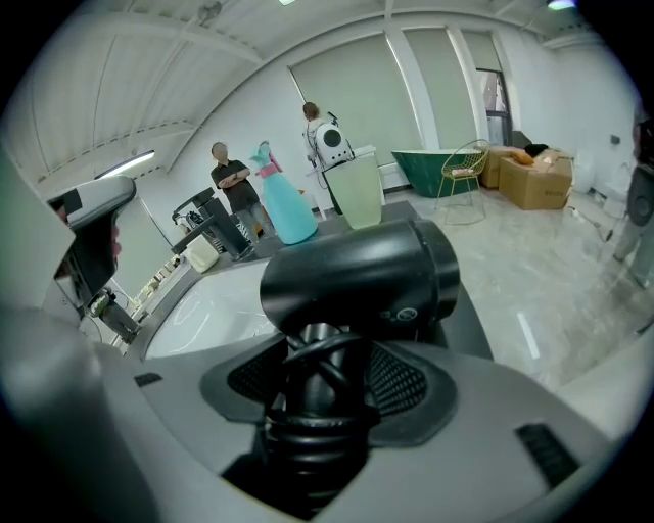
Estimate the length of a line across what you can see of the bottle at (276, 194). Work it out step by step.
Actual size ≈ 5.9 cm
Edge pixels: (263, 201), (294, 186)
Apparent size = √((294 − 263)² + (201 − 186)²) = 34 px
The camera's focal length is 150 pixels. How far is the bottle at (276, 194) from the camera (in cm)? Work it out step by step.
Depth = focal length × actual size / apparent size = 150 × 5.9 / 34 = 26.0 cm
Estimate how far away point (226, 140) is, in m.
2.220
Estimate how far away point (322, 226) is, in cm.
31.7
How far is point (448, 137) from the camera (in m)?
1.557
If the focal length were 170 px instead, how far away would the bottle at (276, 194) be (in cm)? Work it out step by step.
Depth = focal length × actual size / apparent size = 170 × 5.9 / 34 = 29.5 cm
